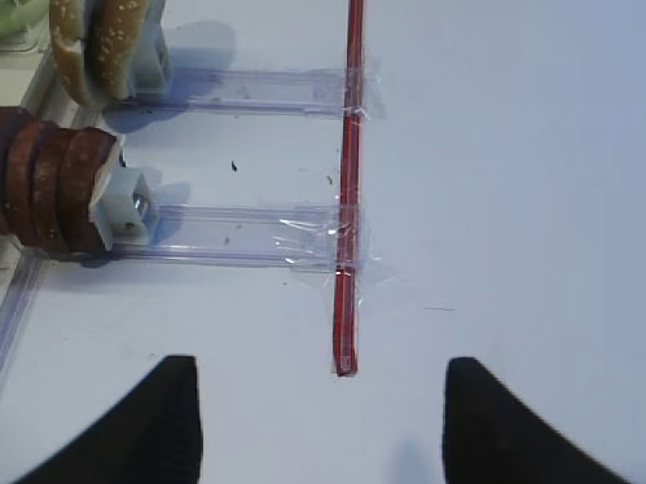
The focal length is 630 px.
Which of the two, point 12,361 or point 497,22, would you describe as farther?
point 497,22

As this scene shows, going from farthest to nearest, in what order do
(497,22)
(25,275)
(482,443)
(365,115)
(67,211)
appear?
(497,22) → (365,115) → (25,275) → (67,211) → (482,443)

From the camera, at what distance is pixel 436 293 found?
1.056 feet

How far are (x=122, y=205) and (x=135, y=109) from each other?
0.115 metres

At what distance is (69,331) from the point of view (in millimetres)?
312

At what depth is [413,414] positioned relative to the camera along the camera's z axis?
287mm

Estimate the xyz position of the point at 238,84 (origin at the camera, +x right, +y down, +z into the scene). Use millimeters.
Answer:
(-55, -103, 412)

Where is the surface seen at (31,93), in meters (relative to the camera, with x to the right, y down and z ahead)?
(-0.172, -0.088, 0.376)

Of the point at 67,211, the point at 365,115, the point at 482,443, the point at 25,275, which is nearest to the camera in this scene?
the point at 482,443

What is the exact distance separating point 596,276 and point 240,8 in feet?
0.995

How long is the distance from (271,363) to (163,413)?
0.686 feet

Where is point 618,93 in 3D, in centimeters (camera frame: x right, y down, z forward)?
(18.7, -9.4, 40.2)

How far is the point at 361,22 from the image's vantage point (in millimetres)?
447

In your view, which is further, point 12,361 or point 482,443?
point 12,361

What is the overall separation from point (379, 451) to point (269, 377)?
0.198 ft

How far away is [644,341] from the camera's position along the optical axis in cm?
30.5

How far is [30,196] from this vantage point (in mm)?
292

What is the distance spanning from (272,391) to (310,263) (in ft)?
0.236

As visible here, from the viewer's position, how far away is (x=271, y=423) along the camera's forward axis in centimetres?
28.5

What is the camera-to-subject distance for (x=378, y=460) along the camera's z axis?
0.904 feet

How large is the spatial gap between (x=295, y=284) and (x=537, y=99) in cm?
20.2

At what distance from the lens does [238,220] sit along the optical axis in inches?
13.77
